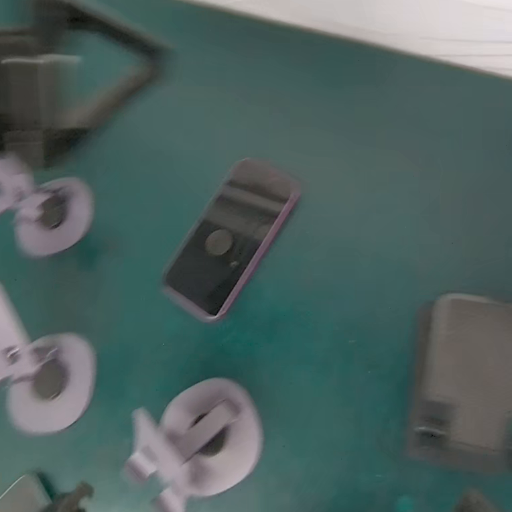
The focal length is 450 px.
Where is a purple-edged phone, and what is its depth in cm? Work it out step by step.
Position in the image: (222, 249)
Edge pixels: (184, 308), (275, 168)
Size in pixels = sqrt((275 - 184)**2 + (308 - 168)**2) = 167 px
True size ~ 15.7 cm
Depth = focal length * true size / size in pixels = 450 * 15.7 / 167 = 42.3 cm
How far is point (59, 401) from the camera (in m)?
0.407
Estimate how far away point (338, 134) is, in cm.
45.9
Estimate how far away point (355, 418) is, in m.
0.365
